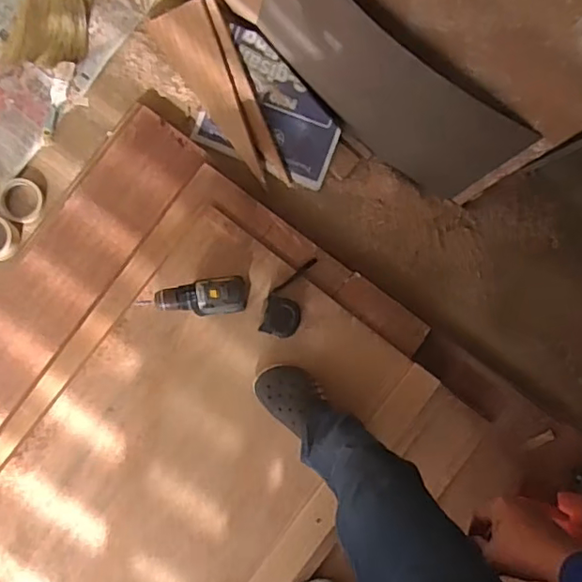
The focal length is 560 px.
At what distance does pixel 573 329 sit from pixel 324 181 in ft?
2.290

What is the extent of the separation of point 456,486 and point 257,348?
0.537m

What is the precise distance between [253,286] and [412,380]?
16.17 inches

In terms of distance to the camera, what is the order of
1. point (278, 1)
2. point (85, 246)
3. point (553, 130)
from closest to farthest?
1. point (553, 130)
2. point (278, 1)
3. point (85, 246)

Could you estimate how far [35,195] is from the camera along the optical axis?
1.234 metres

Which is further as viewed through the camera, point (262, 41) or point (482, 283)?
point (482, 283)

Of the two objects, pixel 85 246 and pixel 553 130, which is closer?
pixel 553 130

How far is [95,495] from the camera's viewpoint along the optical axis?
1216 millimetres

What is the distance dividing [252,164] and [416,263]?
1.467 feet

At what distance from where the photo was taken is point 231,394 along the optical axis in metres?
1.250

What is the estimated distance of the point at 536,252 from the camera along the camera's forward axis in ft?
4.451

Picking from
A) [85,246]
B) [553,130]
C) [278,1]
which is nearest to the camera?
[553,130]

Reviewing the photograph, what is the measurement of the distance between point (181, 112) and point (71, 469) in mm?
818

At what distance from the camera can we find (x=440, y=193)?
131.3 centimetres

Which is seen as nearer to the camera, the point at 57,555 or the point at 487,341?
the point at 57,555

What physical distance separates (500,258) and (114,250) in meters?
0.893

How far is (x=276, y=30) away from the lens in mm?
1225

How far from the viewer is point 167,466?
4.073 ft

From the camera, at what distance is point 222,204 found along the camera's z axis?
123.1cm

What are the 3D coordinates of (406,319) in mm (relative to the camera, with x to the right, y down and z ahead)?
(257, 64, 1257)

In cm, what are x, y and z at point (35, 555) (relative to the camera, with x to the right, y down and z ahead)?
(-55.5, 57.3, 120.2)

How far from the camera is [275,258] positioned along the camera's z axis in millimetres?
1247

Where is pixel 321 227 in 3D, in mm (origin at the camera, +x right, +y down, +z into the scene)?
(71, -146, 1313)
